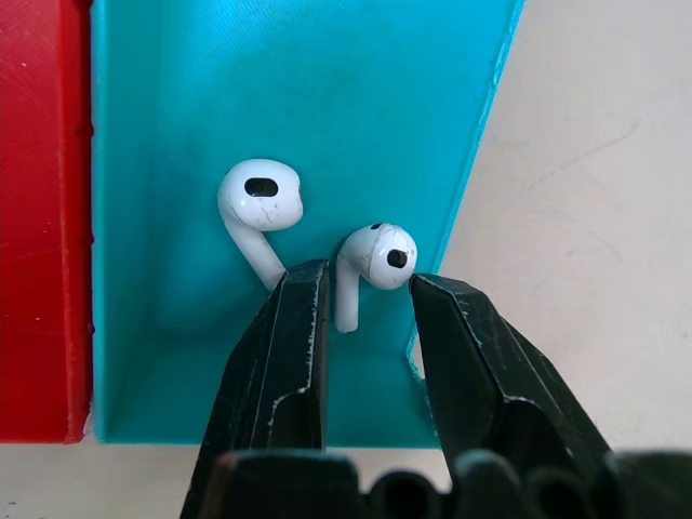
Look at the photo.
i need the depth for pixel (309, 156)
Report lengths in inches. Digits only.

4

Is it more than 7 inches from the camera to pixel (294, 201)?

no

Camera-wise, pixel (118, 354) or pixel (444, 211), which is closer?

pixel (118, 354)

I'd like to know the distance between pixel (309, 156) and pixel (118, 354). Report lengths in inches. Digits only.

2

Pixel (465, 227) is how far from the camera, in inches? Digits only.

4

Need depth of pixel (137, 381) from the camera. Report lengths in inches. Digits only.

4

